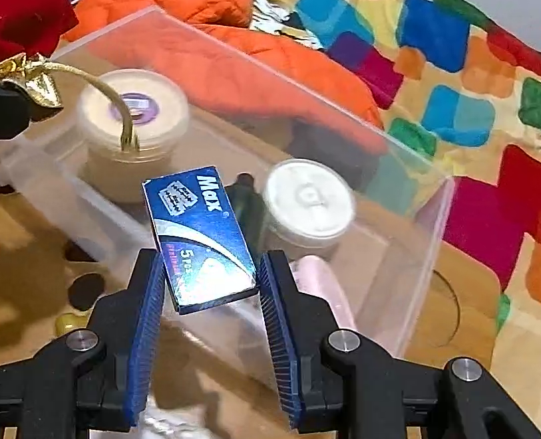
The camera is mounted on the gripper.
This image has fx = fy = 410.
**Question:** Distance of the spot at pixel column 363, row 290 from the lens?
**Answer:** It's about 0.280 m away.

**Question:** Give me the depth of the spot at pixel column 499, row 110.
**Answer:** Close to 0.615 m.

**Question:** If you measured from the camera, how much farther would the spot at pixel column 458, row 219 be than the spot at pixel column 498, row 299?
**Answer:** That's about 0.201 m.

